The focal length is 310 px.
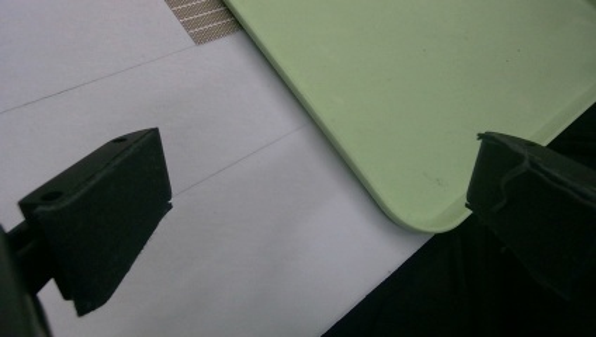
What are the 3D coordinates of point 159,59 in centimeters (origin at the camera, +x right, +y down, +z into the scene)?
(-9.2, -7.3, 20.3)

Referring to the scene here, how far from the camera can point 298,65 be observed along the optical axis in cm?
22.2

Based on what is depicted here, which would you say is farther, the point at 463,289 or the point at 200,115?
the point at 463,289

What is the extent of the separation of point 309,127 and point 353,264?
93 millimetres

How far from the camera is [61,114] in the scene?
173 mm

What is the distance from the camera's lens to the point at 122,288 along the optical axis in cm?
14.6

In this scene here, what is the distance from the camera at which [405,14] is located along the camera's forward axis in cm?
27.0

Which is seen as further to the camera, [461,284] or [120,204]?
[461,284]

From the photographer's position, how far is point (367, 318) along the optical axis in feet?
0.584

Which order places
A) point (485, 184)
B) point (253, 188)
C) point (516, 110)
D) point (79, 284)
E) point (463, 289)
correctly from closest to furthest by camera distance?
point (79, 284) → point (485, 184) → point (253, 188) → point (463, 289) → point (516, 110)

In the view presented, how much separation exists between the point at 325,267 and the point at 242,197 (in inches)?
2.43

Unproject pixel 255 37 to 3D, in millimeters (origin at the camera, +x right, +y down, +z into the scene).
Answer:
(-30, -94, 219)

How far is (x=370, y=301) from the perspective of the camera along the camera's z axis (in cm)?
17.8

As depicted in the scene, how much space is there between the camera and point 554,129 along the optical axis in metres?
0.240

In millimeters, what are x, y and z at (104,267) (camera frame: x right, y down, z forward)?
(-41, 21, 64)

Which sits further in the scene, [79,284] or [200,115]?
[200,115]

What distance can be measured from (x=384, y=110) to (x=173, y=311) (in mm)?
183

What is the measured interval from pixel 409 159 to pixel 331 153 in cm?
5.5

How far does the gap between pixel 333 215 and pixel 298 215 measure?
22 millimetres

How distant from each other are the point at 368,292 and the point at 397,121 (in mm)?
120

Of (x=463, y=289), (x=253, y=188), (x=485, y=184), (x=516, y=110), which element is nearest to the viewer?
(x=485, y=184)

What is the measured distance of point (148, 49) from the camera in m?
0.205

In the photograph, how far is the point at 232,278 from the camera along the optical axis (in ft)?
0.518
